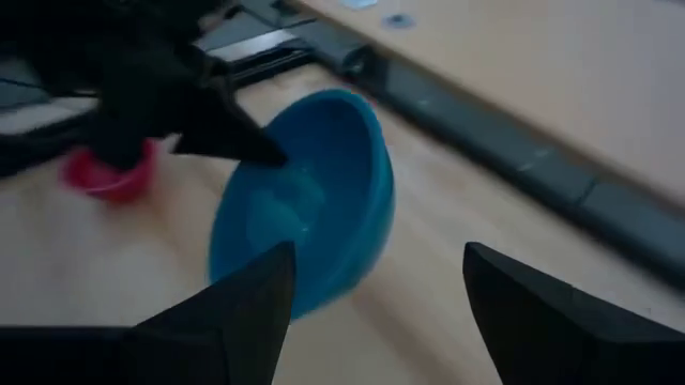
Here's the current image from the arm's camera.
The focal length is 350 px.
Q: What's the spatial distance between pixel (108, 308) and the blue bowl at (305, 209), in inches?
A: Roughly 10.5 inches.
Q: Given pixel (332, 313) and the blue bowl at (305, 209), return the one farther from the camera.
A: Pixel (332, 313), I'd say.
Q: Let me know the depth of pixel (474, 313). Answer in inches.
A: Roughly 3.8 inches from the viewpoint.
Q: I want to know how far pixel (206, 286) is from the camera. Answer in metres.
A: Approximately 0.380 metres.
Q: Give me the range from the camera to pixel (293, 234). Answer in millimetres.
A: I'd say 252 millimetres.
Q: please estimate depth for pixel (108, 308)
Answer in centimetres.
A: Somewhere near 36.2 centimetres.
